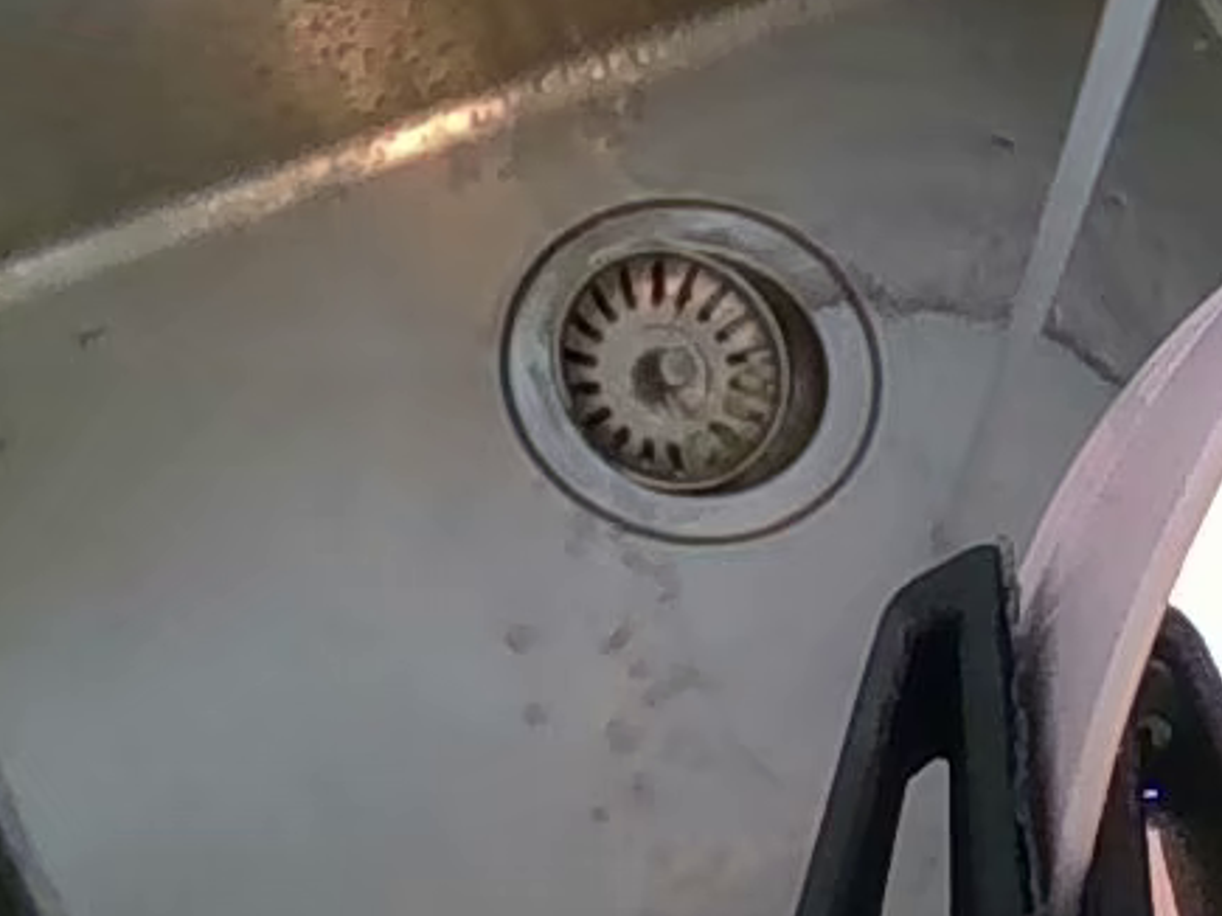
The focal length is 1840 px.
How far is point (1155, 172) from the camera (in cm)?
58.4
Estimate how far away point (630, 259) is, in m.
0.558
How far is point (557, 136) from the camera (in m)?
0.550
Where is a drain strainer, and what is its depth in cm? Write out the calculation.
Pixel: (689, 377)
Opposite edges: (504, 372), (875, 372)
Size in the image = 875 - 504 = 371 px
Actual size ≈ 11.4 cm
Distance from the camera = focal length × actual size / size in the image = 1840 × 11.4 / 371 = 56.5 cm
